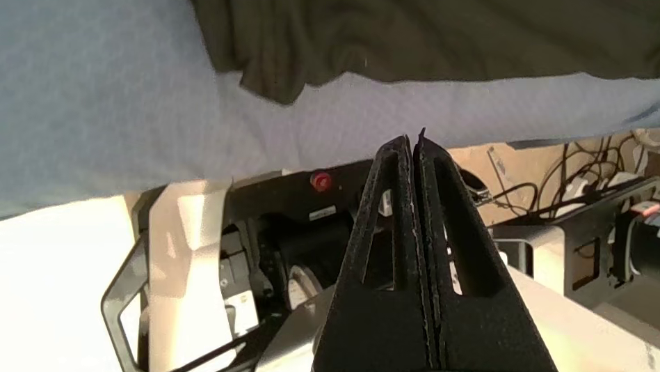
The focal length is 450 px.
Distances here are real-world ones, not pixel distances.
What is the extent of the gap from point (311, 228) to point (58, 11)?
1.711ft

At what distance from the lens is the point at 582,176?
1.193 m

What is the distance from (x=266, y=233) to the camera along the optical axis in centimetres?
68.7

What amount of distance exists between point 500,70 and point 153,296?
502 millimetres

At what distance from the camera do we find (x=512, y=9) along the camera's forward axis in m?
0.258

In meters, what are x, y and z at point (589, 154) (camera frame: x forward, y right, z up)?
(1.183, 0.721, 0.087)

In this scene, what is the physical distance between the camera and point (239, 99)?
0.751 feet

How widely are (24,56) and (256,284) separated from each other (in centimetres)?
55.6

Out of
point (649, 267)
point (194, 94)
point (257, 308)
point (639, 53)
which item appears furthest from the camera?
point (257, 308)

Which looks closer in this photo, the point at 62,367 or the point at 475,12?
the point at 475,12

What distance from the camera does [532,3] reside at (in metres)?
0.261

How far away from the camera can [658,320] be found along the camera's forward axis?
3.637 ft

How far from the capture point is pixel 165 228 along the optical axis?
563mm

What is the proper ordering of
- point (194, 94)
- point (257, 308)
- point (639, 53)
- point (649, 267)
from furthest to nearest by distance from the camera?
point (257, 308)
point (649, 267)
point (639, 53)
point (194, 94)

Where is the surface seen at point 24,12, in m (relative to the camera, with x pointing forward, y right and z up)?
(0.176, -0.114, 0.065)

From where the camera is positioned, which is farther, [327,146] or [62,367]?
[62,367]

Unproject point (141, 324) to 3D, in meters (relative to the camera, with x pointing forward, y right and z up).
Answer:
(0.610, -0.241, -0.178)

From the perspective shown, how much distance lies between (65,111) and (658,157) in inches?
60.54

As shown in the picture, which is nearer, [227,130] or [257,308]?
[227,130]

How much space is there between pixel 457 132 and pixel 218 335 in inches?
17.68

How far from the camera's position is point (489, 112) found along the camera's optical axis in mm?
309

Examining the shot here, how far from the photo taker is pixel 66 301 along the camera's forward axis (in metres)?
0.567

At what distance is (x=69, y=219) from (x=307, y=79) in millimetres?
437
